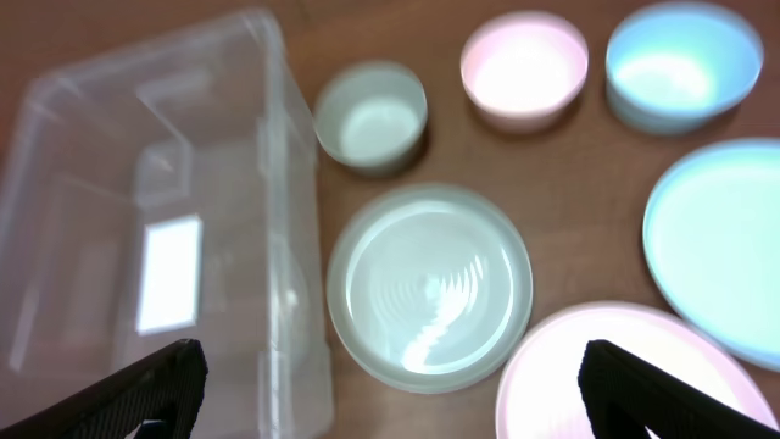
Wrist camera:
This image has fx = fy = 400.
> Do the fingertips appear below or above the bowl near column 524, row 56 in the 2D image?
Below.
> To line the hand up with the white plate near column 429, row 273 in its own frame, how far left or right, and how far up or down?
Right: 3.9 centimetres; down: 13.5 centimetres.
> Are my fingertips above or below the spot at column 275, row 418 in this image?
Above.
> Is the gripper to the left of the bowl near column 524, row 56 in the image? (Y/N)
Y.
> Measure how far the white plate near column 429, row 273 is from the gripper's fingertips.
28.8 centimetres.
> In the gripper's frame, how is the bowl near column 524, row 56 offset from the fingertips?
Right: 14.8 centimetres; up: 5.3 centimetres; forward: 39.2 centimetres.
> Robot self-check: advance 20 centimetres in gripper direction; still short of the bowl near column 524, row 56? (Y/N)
Y.
